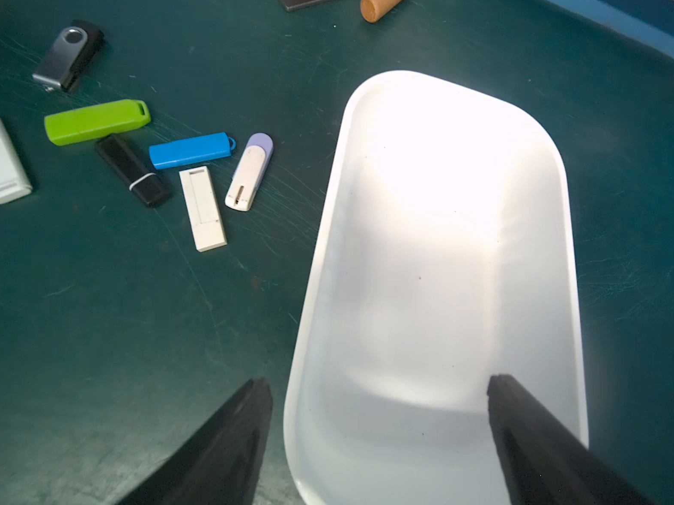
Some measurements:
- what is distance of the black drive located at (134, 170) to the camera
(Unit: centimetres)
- Somewhere near 20.4 centimetres.
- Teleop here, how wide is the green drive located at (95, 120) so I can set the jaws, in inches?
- That'd be about 0.9 inches.
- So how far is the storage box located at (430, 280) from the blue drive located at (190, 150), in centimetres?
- That's roughly 20.9 centimetres.
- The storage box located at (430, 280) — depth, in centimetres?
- The depth is 23.9 centimetres.
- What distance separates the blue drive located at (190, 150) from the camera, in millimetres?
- 218 millimetres or so.
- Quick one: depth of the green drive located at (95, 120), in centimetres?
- Maybe 20.6 centimetres.
